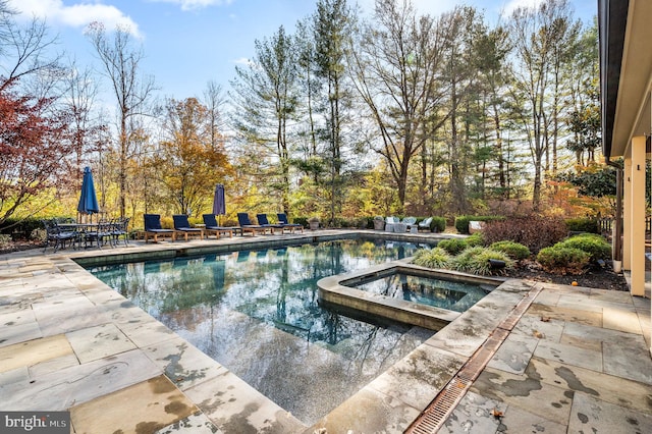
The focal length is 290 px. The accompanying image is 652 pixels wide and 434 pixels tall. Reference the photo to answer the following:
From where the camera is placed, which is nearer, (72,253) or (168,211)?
(72,253)

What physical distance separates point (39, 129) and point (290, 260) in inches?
282

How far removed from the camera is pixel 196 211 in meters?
14.7

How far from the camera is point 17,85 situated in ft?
25.2

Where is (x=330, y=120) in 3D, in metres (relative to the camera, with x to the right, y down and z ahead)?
(0.26, -5.50, 16.81)

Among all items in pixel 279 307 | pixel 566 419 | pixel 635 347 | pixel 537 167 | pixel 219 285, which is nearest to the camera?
pixel 566 419

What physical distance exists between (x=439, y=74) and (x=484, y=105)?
9.80ft

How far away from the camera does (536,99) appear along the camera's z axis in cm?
1591

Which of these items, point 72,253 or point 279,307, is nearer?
point 279,307

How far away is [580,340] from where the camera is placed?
269cm

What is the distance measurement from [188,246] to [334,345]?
6845 millimetres

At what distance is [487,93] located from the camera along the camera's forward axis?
623 inches

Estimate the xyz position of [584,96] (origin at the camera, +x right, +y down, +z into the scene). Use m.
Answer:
(12.54, -5.86, 14.30)

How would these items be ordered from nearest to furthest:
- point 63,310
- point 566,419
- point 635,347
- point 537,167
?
point 566,419 → point 635,347 → point 63,310 → point 537,167

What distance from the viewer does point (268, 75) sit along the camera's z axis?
15875 millimetres

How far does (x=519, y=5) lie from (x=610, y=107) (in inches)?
668

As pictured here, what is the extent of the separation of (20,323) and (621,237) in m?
10.0

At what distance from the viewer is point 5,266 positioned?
5.80 m

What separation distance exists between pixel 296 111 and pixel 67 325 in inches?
612

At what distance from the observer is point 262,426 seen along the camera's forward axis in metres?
1.57

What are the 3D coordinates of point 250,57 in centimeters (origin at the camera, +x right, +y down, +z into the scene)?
(-407, -855, 1579)

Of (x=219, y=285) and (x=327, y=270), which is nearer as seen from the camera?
(x=219, y=285)

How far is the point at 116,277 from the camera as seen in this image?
5898mm
